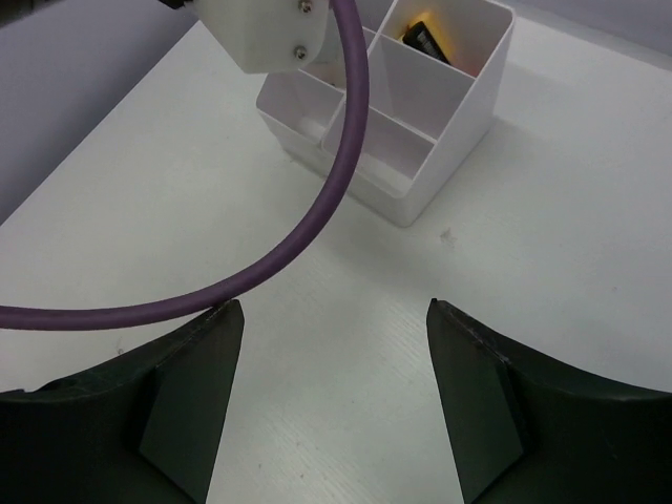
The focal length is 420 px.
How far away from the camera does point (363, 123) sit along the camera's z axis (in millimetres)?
123

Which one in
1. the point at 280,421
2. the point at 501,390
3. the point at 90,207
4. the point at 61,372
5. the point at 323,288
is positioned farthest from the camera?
the point at 90,207

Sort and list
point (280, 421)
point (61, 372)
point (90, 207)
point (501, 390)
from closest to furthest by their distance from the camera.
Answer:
point (501, 390)
point (280, 421)
point (61, 372)
point (90, 207)

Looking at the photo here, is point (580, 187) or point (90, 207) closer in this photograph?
point (580, 187)

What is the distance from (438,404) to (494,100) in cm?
26.9

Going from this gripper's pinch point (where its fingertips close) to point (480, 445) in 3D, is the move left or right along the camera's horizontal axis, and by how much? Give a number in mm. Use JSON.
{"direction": "right", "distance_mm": 34}

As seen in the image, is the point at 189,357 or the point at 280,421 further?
the point at 280,421

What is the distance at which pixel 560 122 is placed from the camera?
0.40 metres

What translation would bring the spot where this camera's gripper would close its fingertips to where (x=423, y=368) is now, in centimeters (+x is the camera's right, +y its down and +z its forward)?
(7.8, 8.0, 20.5)

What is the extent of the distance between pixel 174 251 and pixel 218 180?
9.6cm

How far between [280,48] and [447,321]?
0.419ft

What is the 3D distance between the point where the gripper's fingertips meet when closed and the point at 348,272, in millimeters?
254

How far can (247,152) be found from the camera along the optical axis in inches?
19.16

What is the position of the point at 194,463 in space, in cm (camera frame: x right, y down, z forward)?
(-3.4, 5.3, 10.2)

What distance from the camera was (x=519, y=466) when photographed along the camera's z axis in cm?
7.3

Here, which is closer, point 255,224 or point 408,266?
point 408,266

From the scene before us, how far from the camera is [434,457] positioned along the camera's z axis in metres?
0.33

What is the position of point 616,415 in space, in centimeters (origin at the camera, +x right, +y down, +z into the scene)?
(3.3, 1.9, 4.7)

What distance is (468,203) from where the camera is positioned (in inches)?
15.56

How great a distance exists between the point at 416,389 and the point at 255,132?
33.8 centimetres

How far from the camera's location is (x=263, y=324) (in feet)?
1.33

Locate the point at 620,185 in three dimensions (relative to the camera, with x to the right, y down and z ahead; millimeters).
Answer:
(256, -58, 364)

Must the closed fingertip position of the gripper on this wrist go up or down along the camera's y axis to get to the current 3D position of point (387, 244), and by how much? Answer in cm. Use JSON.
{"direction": "up", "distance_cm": 2.7}

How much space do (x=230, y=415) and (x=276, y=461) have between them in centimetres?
6.1

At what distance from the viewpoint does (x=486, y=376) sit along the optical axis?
0.09 m

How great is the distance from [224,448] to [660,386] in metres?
0.36

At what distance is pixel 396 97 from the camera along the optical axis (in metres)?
0.40
